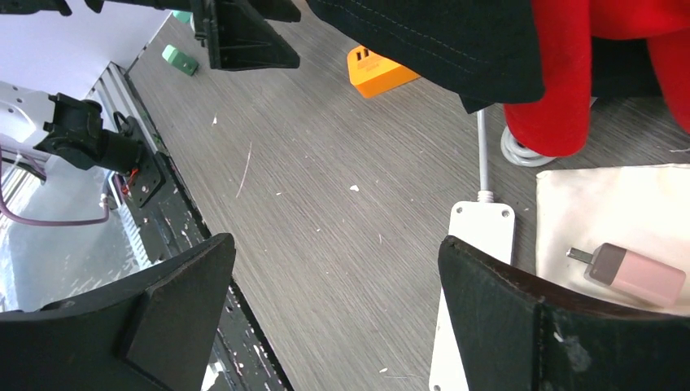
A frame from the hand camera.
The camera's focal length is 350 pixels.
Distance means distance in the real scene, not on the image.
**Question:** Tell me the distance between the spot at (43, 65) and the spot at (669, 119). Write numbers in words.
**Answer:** Nine hundred eighty-six millimetres

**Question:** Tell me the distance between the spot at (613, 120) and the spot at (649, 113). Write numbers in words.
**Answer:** Twenty-three millimetres

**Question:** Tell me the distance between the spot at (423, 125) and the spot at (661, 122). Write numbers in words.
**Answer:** One hundred ninety millimetres

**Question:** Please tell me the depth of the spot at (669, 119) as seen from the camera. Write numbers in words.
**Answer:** Two hundred sixty-seven millimetres

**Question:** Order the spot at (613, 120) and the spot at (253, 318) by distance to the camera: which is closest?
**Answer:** The spot at (613, 120)

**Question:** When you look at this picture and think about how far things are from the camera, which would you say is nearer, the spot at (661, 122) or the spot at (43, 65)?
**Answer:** The spot at (661, 122)

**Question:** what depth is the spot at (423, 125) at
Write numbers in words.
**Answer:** Three hundred sixty-seven millimetres

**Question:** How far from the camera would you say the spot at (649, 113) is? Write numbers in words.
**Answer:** Two hundred seventy-four millimetres

